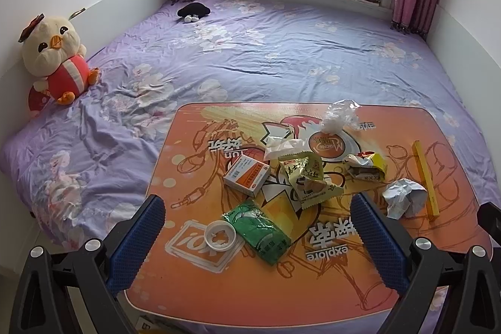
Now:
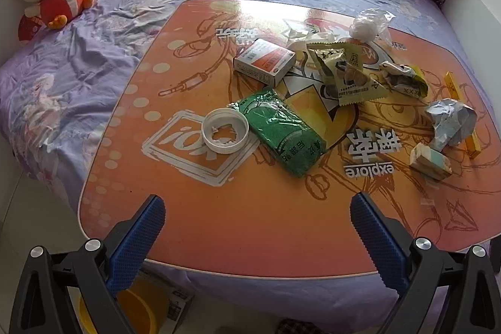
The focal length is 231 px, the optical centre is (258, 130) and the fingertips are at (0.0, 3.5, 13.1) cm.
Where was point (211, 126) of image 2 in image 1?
[211, 232]
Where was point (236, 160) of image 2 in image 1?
[229, 255]
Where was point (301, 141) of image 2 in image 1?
[272, 241]
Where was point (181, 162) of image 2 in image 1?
[193, 258]
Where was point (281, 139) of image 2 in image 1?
[258, 240]
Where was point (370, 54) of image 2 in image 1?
[338, 145]
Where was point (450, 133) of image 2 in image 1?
[400, 213]
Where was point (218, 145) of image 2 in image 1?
[216, 246]
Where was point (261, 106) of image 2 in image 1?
[244, 216]
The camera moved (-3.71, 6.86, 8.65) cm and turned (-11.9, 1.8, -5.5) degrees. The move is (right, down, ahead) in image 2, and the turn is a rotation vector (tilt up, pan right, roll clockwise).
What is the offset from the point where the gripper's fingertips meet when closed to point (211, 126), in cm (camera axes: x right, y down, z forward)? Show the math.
In image 1: (211, 232)
Lens distortion: too large to triangulate
Estimated depth: about 19.9 cm
Right of the camera = (x - centre x) * depth / focal length = (211 - 258) * 19.9 / 231 = -4.0 cm
Down from the camera = (y - centre y) * depth / focal length = (126 - 130) * 19.9 / 231 = -0.3 cm
From the fingertips = (right, down, depth) - fingertips = (-4.0, -0.3, 19.9) - (0.0, 3.5, 13.1) = (-4.0, -3.8, 6.8) cm
Between the fingers? no
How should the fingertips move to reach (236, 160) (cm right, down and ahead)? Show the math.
In image 1: (229, 255)
Lens distortion: too large to triangulate
Estimated depth: about 18.6 cm
Right of the camera = (x - centre x) * depth / focal length = (236 - 258) * 18.6 / 231 = -1.8 cm
Down from the camera = (y - centre y) * depth / focal length = (160 - 130) * 18.6 / 231 = 2.4 cm
From the fingertips = (right, down, depth) - fingertips = (-1.8, 2.4, 18.6) - (0.0, 3.5, 13.1) = (-1.8, -1.1, 5.5) cm
Between the fingers? no
